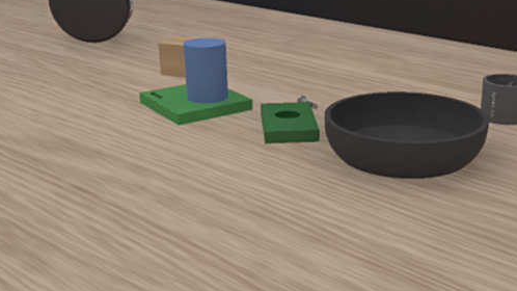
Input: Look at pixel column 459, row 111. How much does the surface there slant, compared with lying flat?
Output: 85°
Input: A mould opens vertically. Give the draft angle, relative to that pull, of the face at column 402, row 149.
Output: 2°
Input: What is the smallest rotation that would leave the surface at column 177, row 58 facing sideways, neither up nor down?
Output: 0°
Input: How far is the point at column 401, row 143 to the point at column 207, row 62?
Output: 7 inches
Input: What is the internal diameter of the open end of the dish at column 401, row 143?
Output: 4 inches
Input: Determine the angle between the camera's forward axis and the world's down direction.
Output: 70°
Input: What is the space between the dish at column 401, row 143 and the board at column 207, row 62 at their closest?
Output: 4 inches
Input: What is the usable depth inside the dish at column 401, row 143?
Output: 1 inch
